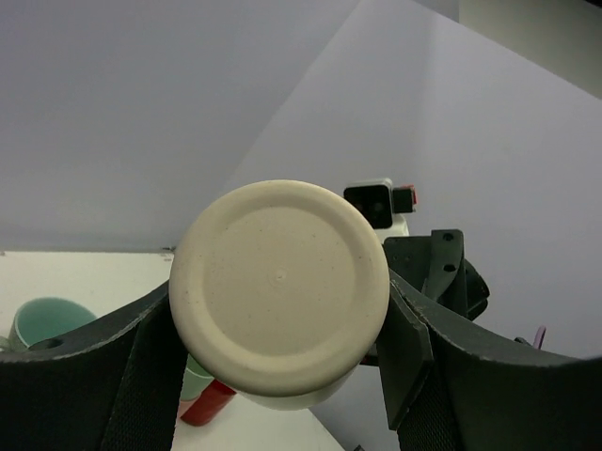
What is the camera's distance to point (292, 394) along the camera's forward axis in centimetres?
9.2

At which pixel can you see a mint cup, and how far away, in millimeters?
[42, 318], 478 millimeters

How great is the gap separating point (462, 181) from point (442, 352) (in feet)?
2.755

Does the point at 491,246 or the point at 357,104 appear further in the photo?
the point at 357,104

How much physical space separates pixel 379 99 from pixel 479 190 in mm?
334

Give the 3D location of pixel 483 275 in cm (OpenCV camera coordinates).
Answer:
(39.1, 10.5, 80.5)

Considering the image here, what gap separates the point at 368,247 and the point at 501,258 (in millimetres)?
807

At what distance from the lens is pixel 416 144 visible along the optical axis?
888 mm

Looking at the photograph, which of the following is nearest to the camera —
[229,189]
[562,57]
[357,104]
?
[357,104]

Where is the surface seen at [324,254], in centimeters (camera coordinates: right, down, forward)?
(0.5, 0.7, 10.5)

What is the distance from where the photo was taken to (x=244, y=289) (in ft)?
0.331

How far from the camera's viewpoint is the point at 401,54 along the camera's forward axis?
3.014 feet

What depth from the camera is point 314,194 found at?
11.3 centimetres

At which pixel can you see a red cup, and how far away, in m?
[207, 404], 0.590 m

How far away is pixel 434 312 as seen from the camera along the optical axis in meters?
0.098

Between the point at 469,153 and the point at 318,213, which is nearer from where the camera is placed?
the point at 318,213

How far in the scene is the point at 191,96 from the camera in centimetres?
76.6

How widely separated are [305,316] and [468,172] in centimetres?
84.3

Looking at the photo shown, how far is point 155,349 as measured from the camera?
0.346ft
